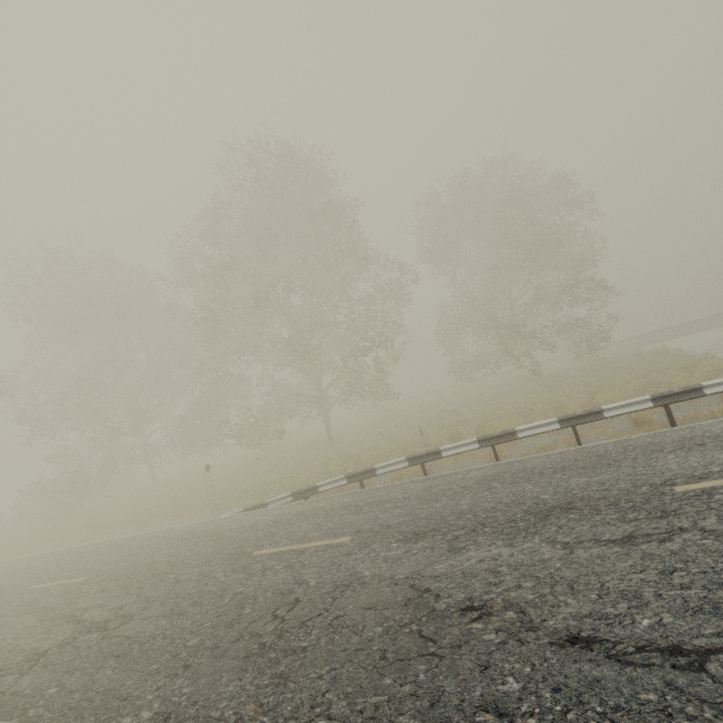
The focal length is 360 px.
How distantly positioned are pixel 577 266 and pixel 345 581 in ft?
78.7

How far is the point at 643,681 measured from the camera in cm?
271

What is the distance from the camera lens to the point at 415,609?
13.9 ft

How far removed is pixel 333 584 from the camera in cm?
530

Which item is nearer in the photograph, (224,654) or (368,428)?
(224,654)

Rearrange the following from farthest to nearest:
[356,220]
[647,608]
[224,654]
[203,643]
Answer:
[356,220] → [203,643] → [224,654] → [647,608]

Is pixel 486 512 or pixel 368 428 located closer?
pixel 486 512

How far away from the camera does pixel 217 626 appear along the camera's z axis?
5129 mm

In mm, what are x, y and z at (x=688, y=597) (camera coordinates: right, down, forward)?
(2986, 2151, 3301)

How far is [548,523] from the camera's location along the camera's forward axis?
524 centimetres

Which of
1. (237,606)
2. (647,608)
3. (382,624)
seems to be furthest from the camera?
(237,606)

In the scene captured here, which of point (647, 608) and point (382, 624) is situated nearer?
point (647, 608)

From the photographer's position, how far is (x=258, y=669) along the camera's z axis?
4.04 meters

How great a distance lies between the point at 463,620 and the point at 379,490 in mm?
5983

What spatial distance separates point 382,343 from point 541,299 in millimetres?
11291

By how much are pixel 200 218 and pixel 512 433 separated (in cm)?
1931

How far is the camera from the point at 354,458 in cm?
1516

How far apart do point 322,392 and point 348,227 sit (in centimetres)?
1029

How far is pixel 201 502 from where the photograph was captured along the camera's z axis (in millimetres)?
16172

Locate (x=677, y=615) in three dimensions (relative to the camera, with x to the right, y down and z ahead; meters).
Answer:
(2.76, 2.21, 3.16)

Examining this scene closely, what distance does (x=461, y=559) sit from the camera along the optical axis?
195 inches

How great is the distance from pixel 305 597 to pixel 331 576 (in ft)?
1.64

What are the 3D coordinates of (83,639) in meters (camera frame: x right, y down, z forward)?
(-4.56, 4.56, 5.91)
